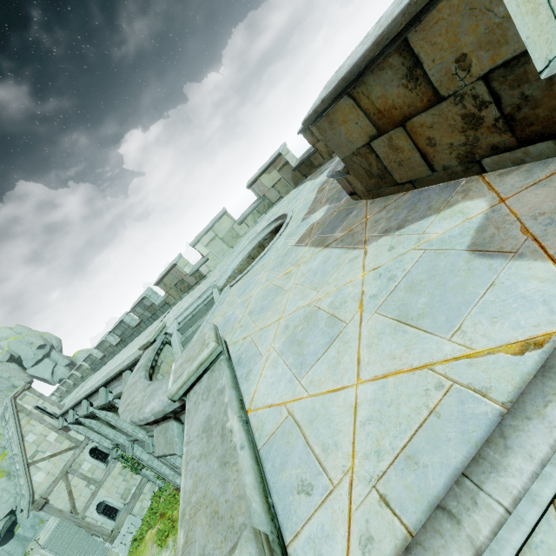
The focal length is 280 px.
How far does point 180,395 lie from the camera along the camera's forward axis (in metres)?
3.60

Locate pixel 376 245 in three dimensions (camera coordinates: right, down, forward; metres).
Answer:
(1.08, -0.36, 3.04)

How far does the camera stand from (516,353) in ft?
4.33

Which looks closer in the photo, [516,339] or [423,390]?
[516,339]

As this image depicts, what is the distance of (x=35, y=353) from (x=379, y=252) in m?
60.2

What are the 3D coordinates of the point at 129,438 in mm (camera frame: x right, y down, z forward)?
(-10350, 11135, 19312)

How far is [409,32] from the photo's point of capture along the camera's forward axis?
2023 mm

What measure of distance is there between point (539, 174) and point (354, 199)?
2769mm

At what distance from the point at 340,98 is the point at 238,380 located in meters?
3.32

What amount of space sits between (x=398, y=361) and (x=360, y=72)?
2530 mm

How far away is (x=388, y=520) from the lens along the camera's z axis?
4.04 ft

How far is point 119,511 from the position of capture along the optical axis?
21.8m

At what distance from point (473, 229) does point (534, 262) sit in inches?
24.2

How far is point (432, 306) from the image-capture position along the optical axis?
1889mm

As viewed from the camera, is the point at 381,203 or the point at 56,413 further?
the point at 56,413

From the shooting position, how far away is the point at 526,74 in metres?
1.75

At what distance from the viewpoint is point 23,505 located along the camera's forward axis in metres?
19.8

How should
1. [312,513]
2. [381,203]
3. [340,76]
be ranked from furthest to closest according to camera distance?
1. [381,203]
2. [340,76]
3. [312,513]

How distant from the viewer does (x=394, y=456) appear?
1.40 m

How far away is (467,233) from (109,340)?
860 inches

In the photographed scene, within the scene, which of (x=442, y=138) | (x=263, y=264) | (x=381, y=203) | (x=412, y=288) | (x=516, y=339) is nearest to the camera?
(x=516, y=339)

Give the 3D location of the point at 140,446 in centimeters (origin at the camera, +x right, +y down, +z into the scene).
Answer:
(-979, 1201, 1977)

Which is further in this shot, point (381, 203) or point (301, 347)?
point (381, 203)
